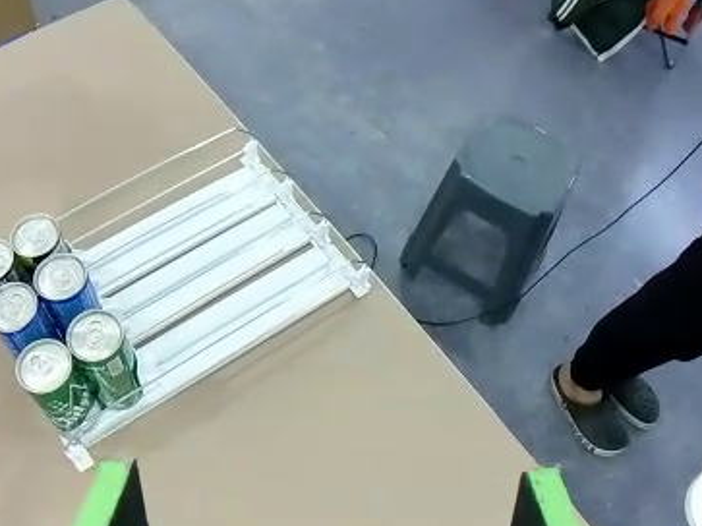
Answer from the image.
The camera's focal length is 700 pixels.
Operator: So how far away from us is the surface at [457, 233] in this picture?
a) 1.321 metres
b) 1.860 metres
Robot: b
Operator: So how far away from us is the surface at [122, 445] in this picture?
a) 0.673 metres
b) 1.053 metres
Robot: a
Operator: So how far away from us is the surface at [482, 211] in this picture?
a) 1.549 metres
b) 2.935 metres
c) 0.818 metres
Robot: a
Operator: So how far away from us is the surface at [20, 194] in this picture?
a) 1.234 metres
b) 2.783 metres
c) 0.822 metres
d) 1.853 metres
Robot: c
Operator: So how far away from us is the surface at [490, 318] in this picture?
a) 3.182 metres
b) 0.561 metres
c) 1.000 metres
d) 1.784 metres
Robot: d
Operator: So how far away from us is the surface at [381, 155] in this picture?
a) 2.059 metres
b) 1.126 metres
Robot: a
